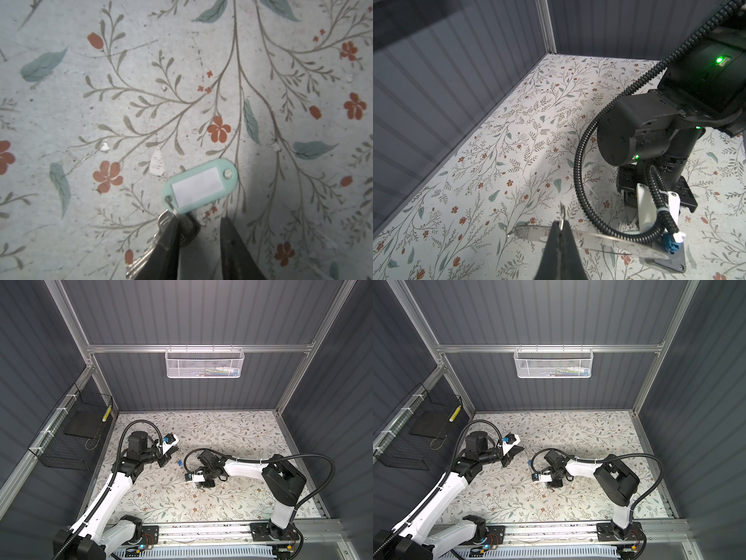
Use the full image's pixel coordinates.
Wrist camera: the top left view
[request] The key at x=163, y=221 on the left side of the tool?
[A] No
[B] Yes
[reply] B
